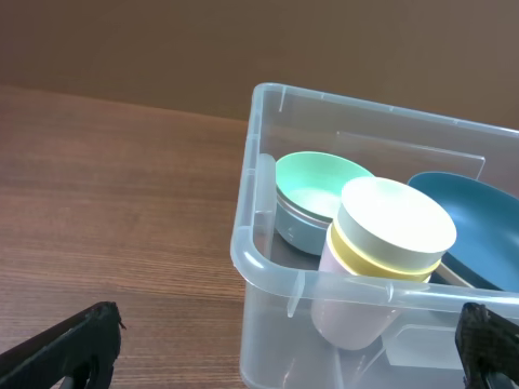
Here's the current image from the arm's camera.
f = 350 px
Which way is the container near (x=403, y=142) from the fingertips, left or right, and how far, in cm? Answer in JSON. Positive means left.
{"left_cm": -13.1}
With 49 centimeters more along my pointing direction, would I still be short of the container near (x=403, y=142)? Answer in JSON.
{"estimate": false}
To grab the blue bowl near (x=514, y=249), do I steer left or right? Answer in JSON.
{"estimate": "right"}
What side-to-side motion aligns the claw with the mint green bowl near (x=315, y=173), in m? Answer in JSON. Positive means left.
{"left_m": -0.028}
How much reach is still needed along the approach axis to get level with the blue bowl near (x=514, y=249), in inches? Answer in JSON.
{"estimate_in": 10.0}
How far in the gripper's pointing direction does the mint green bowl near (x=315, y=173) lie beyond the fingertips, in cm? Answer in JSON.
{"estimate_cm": 30.4}
